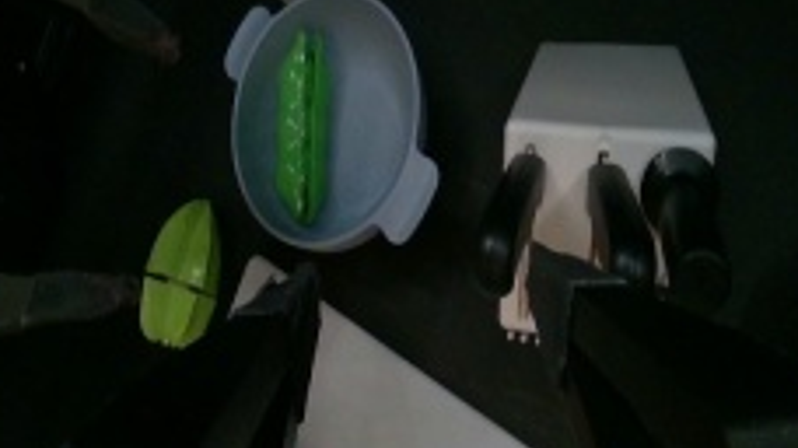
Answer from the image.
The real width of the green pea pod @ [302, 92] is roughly 32 mm.
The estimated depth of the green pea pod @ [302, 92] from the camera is 358 mm.
